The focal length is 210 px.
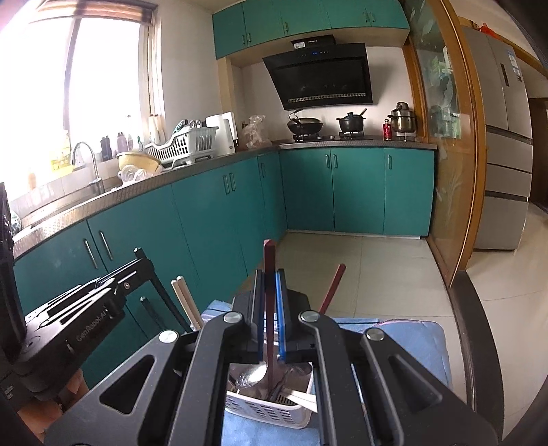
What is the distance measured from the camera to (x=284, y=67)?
151.2cm

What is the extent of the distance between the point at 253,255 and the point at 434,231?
1.419 metres

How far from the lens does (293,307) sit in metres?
0.088

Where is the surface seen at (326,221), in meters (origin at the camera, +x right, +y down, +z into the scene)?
(0.470, -0.006, 1.760)

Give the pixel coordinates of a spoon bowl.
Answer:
(255, 375)

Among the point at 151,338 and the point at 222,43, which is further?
the point at 222,43

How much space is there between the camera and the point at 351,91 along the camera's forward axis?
1544 mm

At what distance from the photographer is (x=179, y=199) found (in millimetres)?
802

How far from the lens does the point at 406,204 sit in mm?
1414

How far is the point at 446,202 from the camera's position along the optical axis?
3.503 ft

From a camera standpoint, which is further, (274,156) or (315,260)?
(274,156)

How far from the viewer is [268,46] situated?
1.443m

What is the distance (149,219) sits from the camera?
0.668 metres

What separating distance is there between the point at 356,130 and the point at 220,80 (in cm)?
135.0

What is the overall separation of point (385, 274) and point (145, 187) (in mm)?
1382

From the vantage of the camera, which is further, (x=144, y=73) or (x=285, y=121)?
(x=285, y=121)

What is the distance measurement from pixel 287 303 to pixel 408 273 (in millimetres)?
1414

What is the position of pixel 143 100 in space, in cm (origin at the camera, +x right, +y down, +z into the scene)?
(-91.4, -87.5, 111.6)
